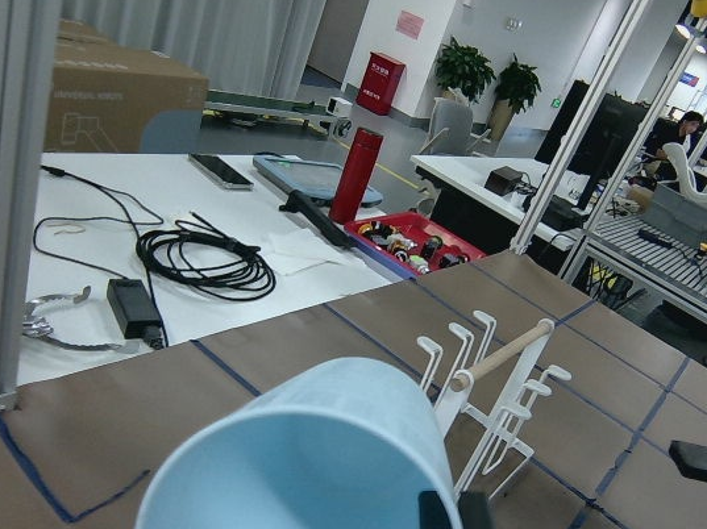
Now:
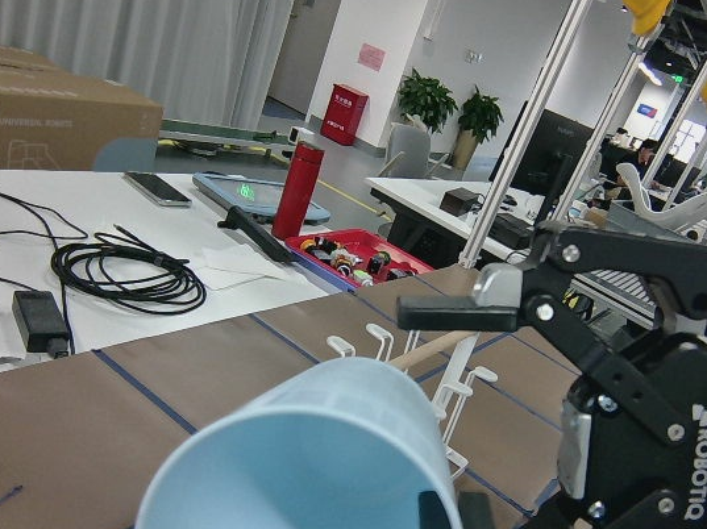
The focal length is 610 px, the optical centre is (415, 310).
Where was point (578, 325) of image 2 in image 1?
moved
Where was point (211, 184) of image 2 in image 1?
[271, 167]
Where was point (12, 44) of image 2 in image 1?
[63, 14]
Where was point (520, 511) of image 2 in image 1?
[583, 499]
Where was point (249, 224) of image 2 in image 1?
[309, 208]
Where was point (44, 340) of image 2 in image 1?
[140, 327]
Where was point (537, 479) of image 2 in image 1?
[598, 468]
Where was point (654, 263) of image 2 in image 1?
moved
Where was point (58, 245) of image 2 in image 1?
[139, 231]
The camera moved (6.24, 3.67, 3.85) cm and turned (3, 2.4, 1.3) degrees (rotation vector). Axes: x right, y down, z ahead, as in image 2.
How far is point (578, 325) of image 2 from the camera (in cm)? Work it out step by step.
Match in image 1: it moved, so can't triangulate
Depth by eye ~ 18.5 cm
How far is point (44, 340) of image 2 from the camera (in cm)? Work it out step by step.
Match in image 1: (140, 327)
Lens distortion: small
Corrected for the turn = (140, 327) rotated by (-3, -2.4, -1.3) degrees = (109, 366)
Disparity in x = 109 - 44 = 65 px
Pixels from centre = 109 - 415 = -306 px
Depth = (focal length * move right - pixels from centre * move ahead) / disparity = (610 * 6.24 - (-306) * 3.85) / 65 = (3806.4 - (-1178.1)) / 65 = 4984.5 / 65 = 76.7 cm
